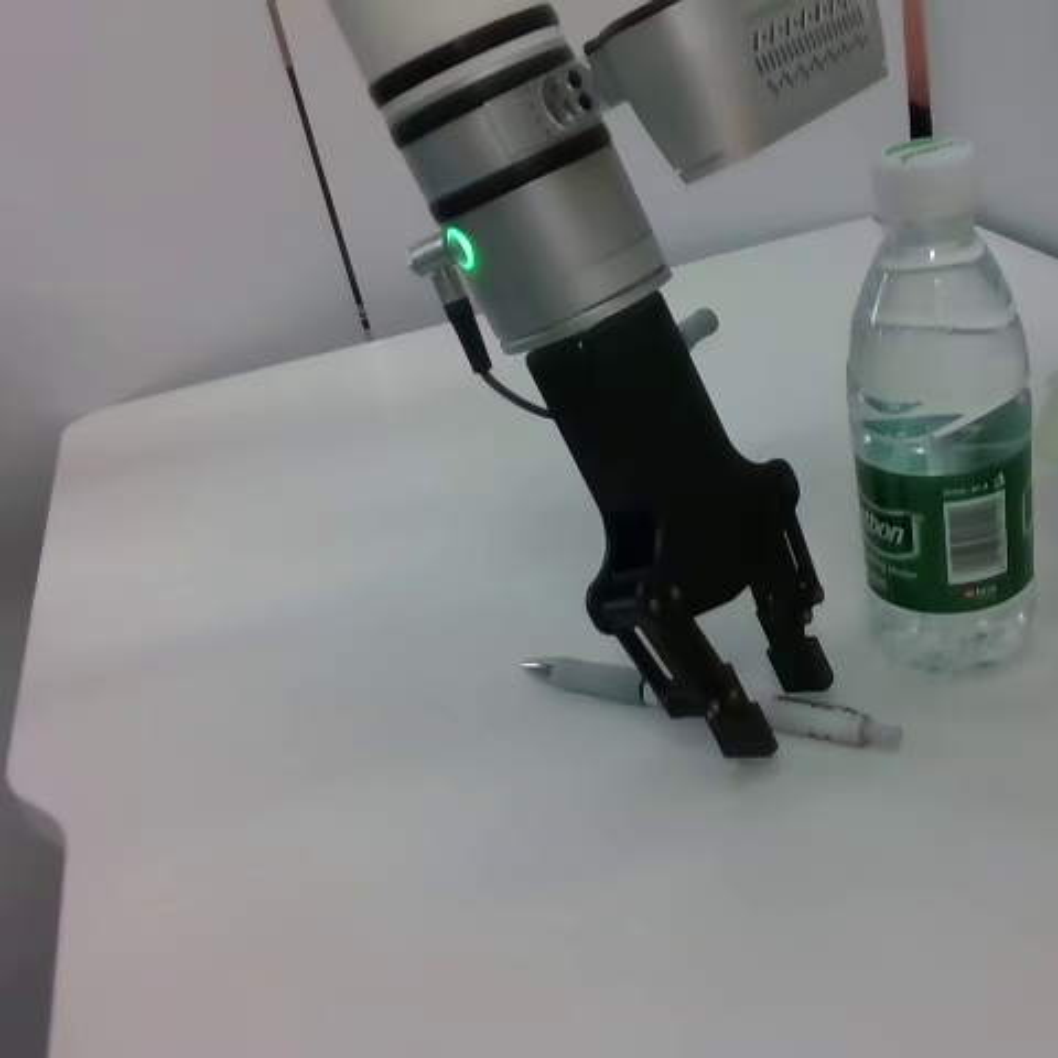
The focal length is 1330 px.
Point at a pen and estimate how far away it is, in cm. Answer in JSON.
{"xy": [821, 719], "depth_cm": 46.0}
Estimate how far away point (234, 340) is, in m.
0.875
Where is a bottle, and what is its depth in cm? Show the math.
Pixel: (942, 422)
Endpoints: (932, 141), (946, 666)
Size in the image = sqrt((946 - 932)**2 + (666 - 141)**2) = 525 px
Actual size ~ 17.6 cm
Depth = focal length * actual size / size in the image = 1330 * 17.6 / 525 = 44.6 cm
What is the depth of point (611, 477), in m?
0.394
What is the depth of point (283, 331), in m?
0.886
